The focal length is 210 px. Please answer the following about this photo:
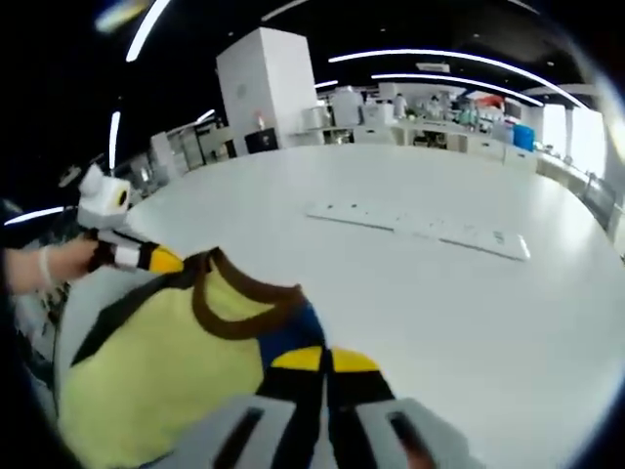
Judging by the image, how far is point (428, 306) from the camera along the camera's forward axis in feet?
0.459

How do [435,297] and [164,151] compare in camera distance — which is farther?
[164,151]

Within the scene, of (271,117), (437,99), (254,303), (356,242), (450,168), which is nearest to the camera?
(254,303)

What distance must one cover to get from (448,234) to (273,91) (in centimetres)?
273.4

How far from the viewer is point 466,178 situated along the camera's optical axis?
346 millimetres

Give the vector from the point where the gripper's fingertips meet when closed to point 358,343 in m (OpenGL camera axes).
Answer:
(0.013, -0.007, -0.001)

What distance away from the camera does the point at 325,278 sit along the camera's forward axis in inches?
7.20

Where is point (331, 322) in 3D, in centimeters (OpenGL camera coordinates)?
(0.7, -5.2, -14.5)

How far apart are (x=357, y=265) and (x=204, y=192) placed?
1.917ft

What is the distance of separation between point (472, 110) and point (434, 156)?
5647 millimetres

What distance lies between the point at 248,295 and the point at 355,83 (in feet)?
24.428

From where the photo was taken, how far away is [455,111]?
376.8 cm

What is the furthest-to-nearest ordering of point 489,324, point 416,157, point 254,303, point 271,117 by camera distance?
point 271,117 → point 416,157 → point 254,303 → point 489,324

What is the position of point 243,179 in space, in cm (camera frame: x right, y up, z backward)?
(-24.3, 22.4, -57.0)

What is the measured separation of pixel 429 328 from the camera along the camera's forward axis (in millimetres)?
125

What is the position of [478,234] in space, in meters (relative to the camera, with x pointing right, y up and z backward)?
(0.186, 0.020, -0.194)

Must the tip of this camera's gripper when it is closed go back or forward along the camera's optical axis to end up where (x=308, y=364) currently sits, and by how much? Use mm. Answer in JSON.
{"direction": "back", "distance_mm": 38}

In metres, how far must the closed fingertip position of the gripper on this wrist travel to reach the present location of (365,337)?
0.019

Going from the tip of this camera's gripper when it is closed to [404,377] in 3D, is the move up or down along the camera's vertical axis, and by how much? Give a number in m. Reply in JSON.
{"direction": "down", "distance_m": 0.022}

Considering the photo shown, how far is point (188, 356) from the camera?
126 mm

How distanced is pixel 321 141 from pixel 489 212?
3.020 metres

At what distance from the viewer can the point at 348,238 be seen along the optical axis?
0.228 metres

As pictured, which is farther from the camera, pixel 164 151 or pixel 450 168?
pixel 164 151

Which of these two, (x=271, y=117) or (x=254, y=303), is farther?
(x=271, y=117)

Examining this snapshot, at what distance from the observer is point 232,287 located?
0.605ft

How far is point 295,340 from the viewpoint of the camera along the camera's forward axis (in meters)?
0.127

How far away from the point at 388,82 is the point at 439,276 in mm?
7417
